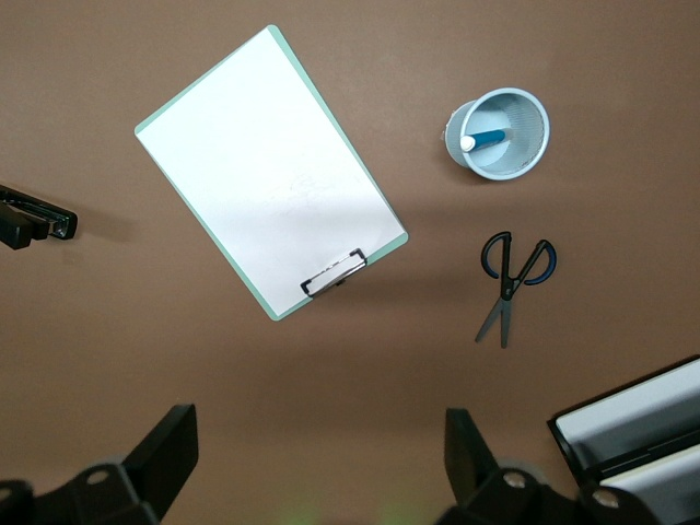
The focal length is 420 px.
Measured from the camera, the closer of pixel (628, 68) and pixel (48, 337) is pixel (628, 68).
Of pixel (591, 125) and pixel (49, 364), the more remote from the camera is pixel (49, 364).
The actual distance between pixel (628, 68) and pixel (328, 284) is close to 448 mm.
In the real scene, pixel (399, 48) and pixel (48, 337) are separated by 630 mm, point to point.
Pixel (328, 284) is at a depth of 571 mm.
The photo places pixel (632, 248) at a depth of 550 mm.
